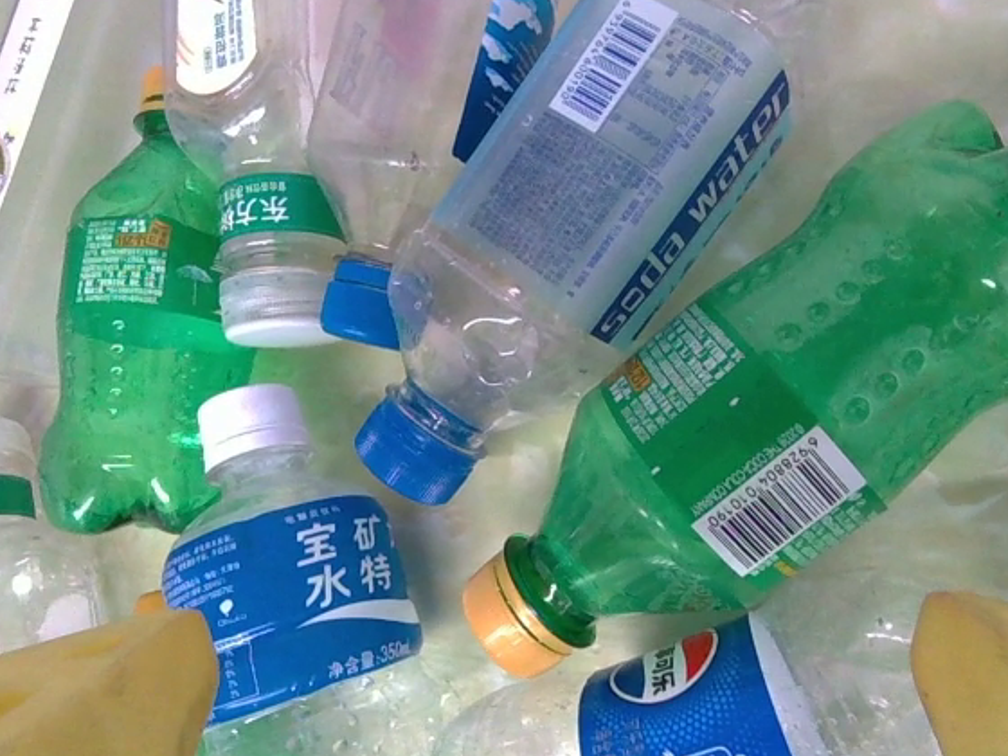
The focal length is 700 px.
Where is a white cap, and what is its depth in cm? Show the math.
Location: (245, 420)
Endpoints: (241, 387), (257, 448)
Apparent span = √((257 - 241)² + (448 - 387)²) = 63 px
Physical span ≈ 1.9 cm
Depth = focal length · physical span / apparent span = 700 · 1.9 / 63 = 21.1 cm
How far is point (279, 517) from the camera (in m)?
0.182
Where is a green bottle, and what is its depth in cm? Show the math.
Location: (945, 281)
Endpoints: (708, 292), (874, 514)
Apparent span = √((874 - 708)² + (514 - 292)²) = 277 px
Physical span ≈ 5.6 cm
Depth = focal length · physical span / apparent span = 700 · 5.6 / 277 = 14.2 cm
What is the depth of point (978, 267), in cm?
13.1
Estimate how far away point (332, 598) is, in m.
0.178
